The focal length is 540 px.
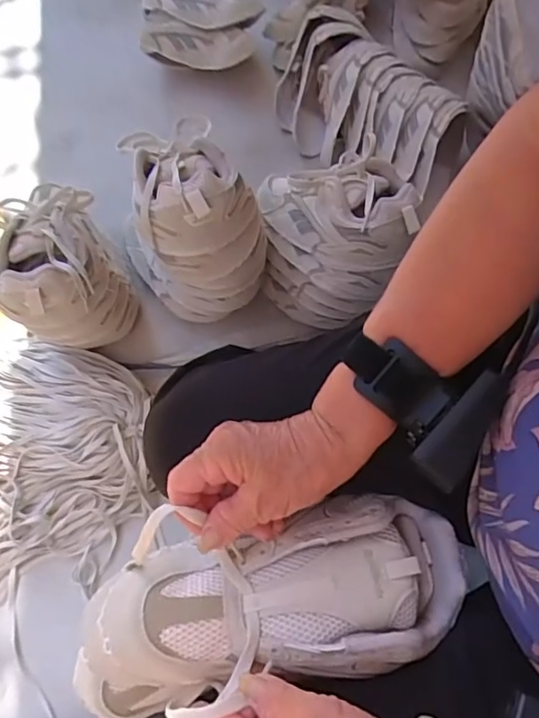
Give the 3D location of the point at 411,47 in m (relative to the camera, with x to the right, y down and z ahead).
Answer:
(0.266, -0.583, 1.016)

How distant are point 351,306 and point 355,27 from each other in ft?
1.93

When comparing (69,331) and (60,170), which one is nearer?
(69,331)

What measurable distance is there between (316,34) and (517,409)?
85.1cm

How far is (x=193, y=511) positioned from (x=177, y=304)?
50.4 cm

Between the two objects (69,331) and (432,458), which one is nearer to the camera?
(432,458)

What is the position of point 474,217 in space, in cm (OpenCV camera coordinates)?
(10.6, -7.3, 28.0)

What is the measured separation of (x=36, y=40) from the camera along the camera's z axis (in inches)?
42.78

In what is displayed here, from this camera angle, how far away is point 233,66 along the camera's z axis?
962mm

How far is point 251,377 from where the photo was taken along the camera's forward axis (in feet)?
1.39

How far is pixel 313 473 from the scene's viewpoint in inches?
11.99

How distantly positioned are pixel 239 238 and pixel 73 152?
0.55 meters

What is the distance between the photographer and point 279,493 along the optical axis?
30.8 centimetres

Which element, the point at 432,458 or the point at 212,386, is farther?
the point at 212,386

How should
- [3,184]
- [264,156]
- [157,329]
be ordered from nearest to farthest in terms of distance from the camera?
1. [157,329]
2. [3,184]
3. [264,156]

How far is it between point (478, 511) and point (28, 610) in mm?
608

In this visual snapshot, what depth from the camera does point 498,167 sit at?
0.898 ft

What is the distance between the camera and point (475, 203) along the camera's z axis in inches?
11.00

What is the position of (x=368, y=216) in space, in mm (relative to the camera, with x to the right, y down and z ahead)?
(110, -159, 605)

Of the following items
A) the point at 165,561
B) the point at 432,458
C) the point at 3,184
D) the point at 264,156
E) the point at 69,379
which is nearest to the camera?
the point at 432,458

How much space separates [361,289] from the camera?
0.67 metres

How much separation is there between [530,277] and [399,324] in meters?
0.07

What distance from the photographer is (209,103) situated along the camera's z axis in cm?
100.7
